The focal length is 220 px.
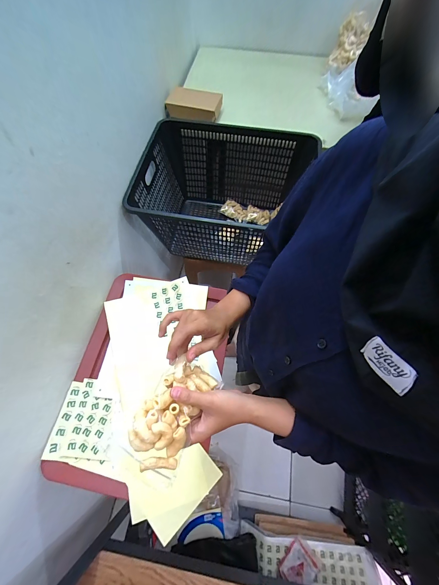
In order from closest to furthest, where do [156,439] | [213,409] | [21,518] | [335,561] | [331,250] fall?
[331,250] → [156,439] → [213,409] → [21,518] → [335,561]

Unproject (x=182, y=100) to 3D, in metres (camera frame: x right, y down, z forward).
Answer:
(-0.130, -0.667, 0.771)

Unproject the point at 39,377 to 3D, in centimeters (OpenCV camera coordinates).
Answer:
(-37.6, 17.9, 46.3)

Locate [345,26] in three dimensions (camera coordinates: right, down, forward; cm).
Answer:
(48.4, -102.1, 85.1)

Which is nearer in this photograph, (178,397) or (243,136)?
(178,397)

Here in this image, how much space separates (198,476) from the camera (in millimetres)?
491

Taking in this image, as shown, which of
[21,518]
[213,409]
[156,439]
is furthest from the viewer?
[21,518]

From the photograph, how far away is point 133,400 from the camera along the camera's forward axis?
566 mm

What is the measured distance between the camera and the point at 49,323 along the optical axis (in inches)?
17.91

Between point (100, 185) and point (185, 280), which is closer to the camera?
point (100, 185)

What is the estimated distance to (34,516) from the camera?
528 millimetres

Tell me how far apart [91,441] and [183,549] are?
0.599 m

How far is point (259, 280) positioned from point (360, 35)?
119.3 centimetres

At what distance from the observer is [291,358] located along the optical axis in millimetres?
265

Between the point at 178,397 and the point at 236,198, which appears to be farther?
the point at 236,198

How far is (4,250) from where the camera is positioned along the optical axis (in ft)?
1.147

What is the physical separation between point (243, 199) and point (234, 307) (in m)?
0.803

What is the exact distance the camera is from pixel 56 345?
0.485 meters

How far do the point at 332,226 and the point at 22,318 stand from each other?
1.646 ft

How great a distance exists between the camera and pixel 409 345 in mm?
157

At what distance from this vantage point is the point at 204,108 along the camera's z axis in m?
0.821

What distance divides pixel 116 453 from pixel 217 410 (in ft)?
1.318

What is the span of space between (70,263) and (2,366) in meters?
0.225
